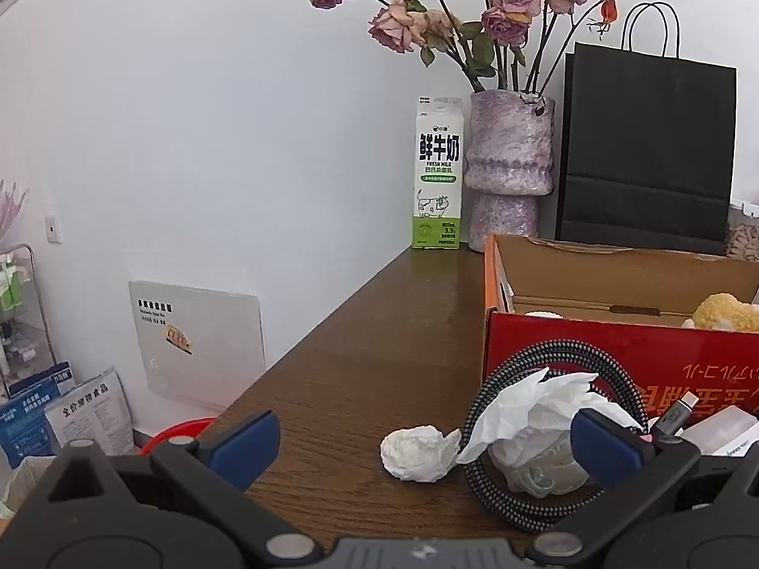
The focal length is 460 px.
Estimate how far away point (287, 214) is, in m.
0.850
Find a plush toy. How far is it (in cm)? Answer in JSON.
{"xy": [720, 311], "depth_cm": 32.8}
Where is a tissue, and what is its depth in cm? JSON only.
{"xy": [414, 455], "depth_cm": 21.4}
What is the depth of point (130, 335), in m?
1.072
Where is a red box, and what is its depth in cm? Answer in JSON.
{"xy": [625, 302], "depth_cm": 45.2}
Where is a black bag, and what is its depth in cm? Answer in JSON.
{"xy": [649, 125], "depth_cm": 56.0}
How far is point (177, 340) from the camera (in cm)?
101.9
